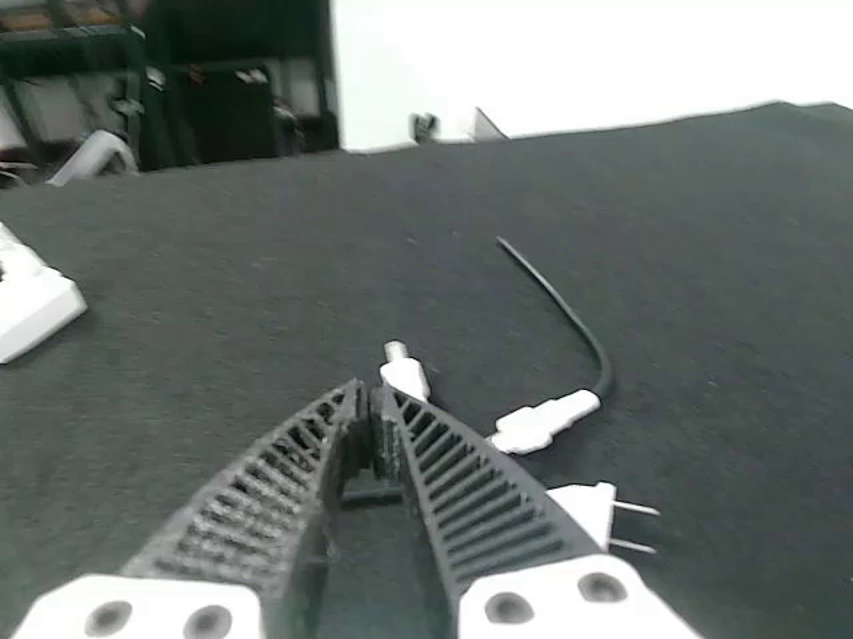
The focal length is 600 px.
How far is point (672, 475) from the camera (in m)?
0.238
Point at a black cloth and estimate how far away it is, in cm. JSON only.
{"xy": [247, 286], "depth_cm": 33.2}
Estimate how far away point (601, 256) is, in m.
0.346
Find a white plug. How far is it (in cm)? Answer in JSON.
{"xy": [528, 429], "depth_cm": 24.1}
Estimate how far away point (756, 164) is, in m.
0.423
